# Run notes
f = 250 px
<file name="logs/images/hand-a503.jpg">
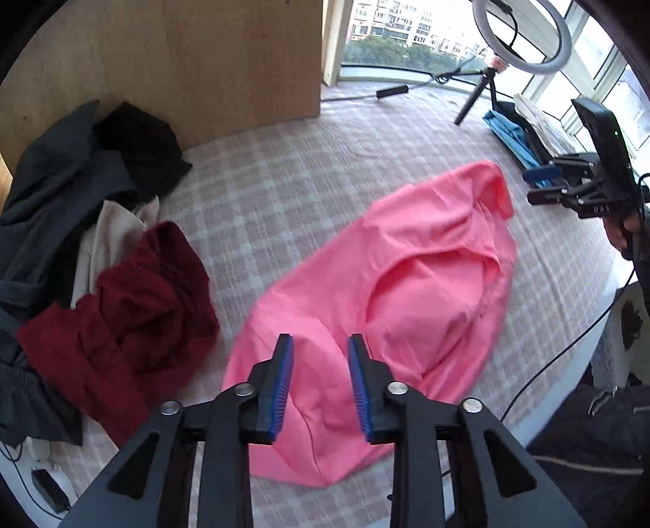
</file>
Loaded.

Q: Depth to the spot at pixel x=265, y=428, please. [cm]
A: roughly 6.2cm
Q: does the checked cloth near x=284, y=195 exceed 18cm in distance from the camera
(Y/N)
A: Y
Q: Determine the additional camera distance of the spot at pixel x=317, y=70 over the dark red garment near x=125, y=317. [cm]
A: roughly 11.9cm
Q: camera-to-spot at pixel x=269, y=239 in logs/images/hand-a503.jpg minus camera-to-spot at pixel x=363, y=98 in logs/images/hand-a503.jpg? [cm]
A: roughly -12.4cm
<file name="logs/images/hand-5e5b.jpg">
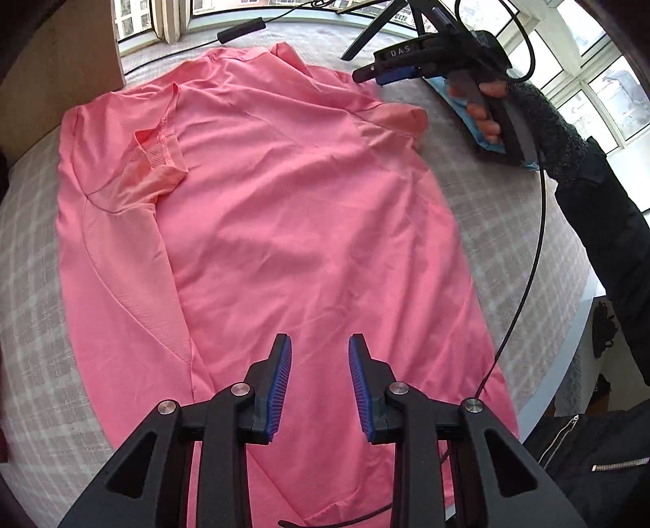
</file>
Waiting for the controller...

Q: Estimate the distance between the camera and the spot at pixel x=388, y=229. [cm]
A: roughly 18.9cm
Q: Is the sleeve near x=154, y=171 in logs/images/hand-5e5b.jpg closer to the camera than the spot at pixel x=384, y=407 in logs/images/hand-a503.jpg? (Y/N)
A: N
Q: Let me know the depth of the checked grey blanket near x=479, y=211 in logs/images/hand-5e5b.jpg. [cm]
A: roughly 22.5cm
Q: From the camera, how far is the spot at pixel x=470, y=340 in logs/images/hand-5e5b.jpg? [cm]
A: roughly 18.5cm
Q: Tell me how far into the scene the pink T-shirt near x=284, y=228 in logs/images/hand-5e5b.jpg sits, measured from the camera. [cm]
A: roughly 16.3cm
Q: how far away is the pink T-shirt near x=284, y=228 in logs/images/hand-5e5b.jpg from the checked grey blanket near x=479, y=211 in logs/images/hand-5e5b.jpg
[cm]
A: roughly 20.9cm
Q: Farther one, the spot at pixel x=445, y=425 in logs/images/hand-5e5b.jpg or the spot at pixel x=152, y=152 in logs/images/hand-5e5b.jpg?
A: the spot at pixel x=152, y=152 in logs/images/hand-5e5b.jpg
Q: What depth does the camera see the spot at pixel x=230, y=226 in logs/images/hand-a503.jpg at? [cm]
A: roughly 28.5cm
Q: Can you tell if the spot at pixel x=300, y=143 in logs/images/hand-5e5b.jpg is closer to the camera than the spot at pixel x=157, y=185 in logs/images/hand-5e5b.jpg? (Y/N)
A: N
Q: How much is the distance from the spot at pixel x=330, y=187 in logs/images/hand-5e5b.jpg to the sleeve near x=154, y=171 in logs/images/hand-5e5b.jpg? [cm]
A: roughly 14.2cm
